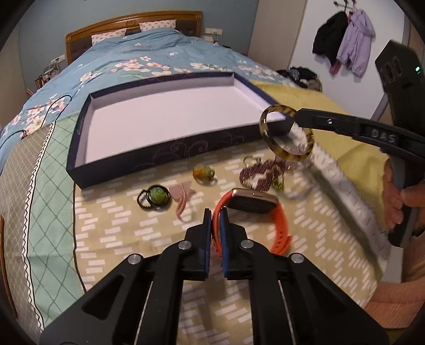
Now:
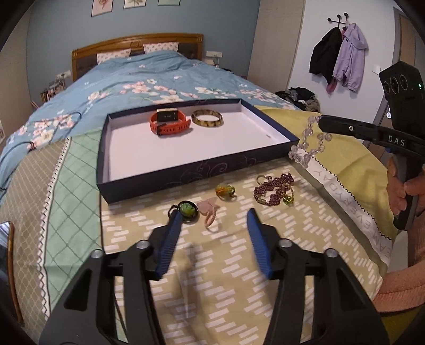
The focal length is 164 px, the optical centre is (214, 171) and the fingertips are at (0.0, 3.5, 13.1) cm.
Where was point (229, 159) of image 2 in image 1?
[210, 137]
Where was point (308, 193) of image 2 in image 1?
[303, 179]
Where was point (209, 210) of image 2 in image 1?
[182, 196]
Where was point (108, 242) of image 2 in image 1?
[78, 230]
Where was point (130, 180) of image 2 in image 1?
[99, 164]
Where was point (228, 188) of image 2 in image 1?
[205, 170]
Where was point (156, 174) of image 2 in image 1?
[126, 155]
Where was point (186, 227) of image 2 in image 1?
[156, 215]
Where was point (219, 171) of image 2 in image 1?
[199, 150]
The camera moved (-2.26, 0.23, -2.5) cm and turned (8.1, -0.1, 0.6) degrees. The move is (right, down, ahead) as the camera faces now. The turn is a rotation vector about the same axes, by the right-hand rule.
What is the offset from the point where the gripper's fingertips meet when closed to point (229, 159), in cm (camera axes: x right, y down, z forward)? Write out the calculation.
In image 1: (210, 137)
Lens distortion: small
Corrected for the turn = (210, 137) rotated by (-8.1, 0.1, -0.6) degrees = (210, 161)
Shift in x = 210 - 229 = -19 px
Pixels from centre = 210 - 214 = -4 px
Depth = (focal length * move right - pixels from centre * move ahead) / shift = (164 * (-2.26) - (-4) * (-2.5)) / (-19) = (-370.64 - 10) / (-19) = -380.64 / (-19) = 20.0 cm
Right of the camera = (x - centre x) * depth / focal length = (229 - 214) * 20.0 / 164 = 1.8 cm
Down from the camera = (y - centre y) * depth / focal length = (159 - 171) * 20.0 / 164 = -1.5 cm
Offset = (right, down, depth) - fingertips = (1.8, -1.5, 20.0) - (0.0, 3.5, 13.1) = (1.8, -5.0, 6.9) cm
Between the fingers? no
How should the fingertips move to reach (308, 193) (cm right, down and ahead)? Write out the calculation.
In image 1: (303, 179)
Lens distortion: too large to triangulate
Depth ~ 20.2 cm
Right of the camera ~ 13.3 cm
Down from the camera ~ 3.2 cm
Offset = (right, down, depth) - fingertips = (13.3, 3.2, 20.2) - (0.0, 3.5, 13.1) = (13.3, -0.3, 7.1) cm
Between the fingers? no
